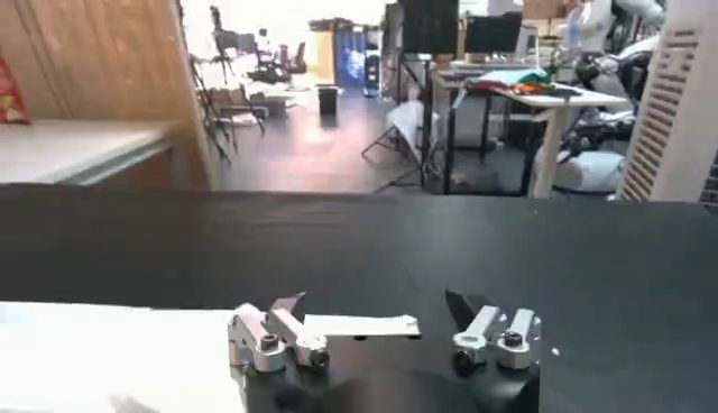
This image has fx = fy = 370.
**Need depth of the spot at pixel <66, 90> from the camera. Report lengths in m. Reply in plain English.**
The distance between the lens and the spot at pixel <66, 90> is 1.339 m.

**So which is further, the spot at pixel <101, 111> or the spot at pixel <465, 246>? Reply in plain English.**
Of the pair the spot at pixel <101, 111> and the spot at pixel <465, 246>, the one farther out is the spot at pixel <101, 111>.

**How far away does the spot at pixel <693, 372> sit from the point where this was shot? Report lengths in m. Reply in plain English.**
Looking through the camera, the spot at pixel <693, 372> is about 0.283 m away.

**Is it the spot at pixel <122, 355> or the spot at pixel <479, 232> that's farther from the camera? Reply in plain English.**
As for the spot at pixel <122, 355> and the spot at pixel <479, 232>, the farther away is the spot at pixel <479, 232>.

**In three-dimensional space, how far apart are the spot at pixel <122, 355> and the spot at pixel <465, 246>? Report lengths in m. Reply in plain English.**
The spot at pixel <122, 355> and the spot at pixel <465, 246> are 0.376 m apart.

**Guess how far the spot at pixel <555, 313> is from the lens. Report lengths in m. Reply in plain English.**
The scene depth at the spot at pixel <555, 313> is 0.347 m.

